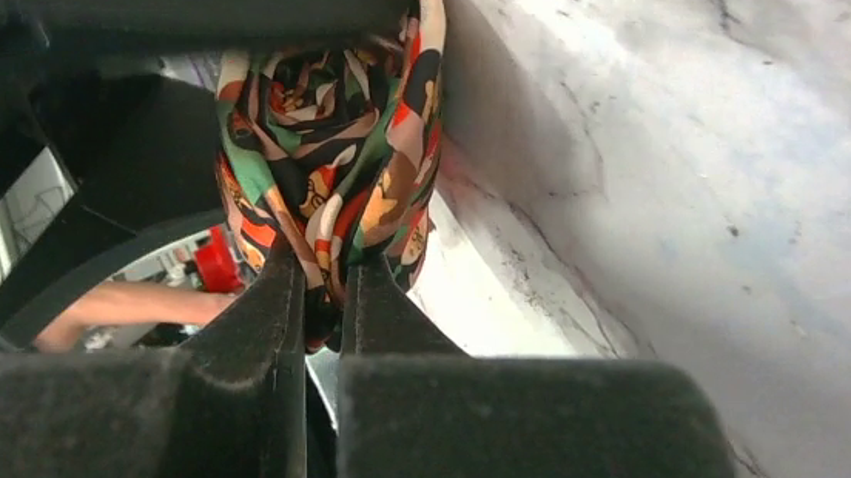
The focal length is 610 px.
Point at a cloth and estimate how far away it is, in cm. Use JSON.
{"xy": [329, 158], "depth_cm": 12.7}
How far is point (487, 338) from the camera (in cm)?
19.4
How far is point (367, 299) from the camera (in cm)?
9.9
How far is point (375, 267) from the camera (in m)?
0.12
